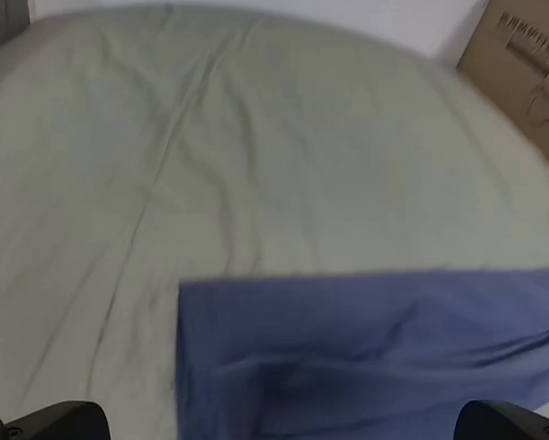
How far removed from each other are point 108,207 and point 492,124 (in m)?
0.861

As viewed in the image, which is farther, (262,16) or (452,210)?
(262,16)

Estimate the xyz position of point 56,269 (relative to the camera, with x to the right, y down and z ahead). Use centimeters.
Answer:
(-16.9, 3.3, 20.4)

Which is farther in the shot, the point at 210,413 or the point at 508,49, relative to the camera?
the point at 508,49

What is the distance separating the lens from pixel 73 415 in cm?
5.8

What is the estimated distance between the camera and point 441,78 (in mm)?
818

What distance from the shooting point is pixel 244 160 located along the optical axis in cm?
32.0

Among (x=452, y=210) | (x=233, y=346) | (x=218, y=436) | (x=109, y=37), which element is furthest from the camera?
(x=109, y=37)

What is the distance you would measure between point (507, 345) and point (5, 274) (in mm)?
450

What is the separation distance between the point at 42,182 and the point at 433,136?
55.1 cm

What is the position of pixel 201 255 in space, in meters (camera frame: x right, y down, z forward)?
(-0.056, 0.026, 0.237)

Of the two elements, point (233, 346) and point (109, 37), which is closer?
point (233, 346)

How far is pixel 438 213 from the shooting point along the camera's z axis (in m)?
0.338

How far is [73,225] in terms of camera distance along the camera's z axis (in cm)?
23.1

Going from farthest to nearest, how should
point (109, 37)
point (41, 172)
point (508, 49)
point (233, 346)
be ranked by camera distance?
point (508, 49) → point (109, 37) → point (41, 172) → point (233, 346)

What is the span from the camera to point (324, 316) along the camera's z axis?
0.219 metres

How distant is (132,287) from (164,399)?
0.083 metres

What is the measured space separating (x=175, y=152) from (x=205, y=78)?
7.51 inches

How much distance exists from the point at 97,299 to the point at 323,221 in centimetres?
19.9

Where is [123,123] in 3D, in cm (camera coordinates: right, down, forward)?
(-17.4, -11.6, 33.2)

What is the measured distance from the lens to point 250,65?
0.507 metres

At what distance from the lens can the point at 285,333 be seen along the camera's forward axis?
0.204 m

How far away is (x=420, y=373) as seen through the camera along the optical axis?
0.655ft
